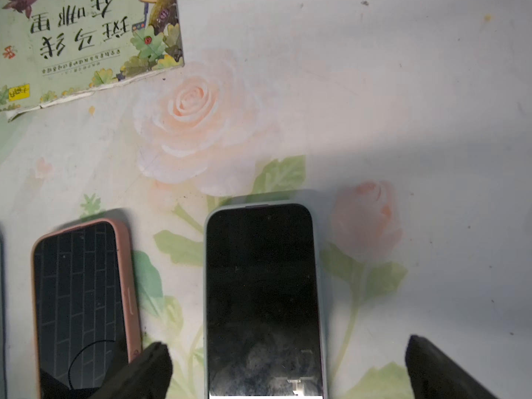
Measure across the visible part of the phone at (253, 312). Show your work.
Physical size ≈ 7.2 cm
Opposite edges: (204, 315), (319, 310)
Apparent size = sqrt((319 - 204)^2 + (315 - 310)^2) = 115 px
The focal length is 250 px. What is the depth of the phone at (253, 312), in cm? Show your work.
Depth = focal length * physical size / apparent size = 250 * 7.2 / 115 = 15.7 cm
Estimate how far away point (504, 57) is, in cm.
16.1
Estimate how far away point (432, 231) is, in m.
0.152
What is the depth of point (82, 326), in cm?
17.2
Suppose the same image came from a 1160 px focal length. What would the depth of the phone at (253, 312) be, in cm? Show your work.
Depth = focal length * physical size / apparent size = 1160 * 7.2 / 115 = 72.6 cm
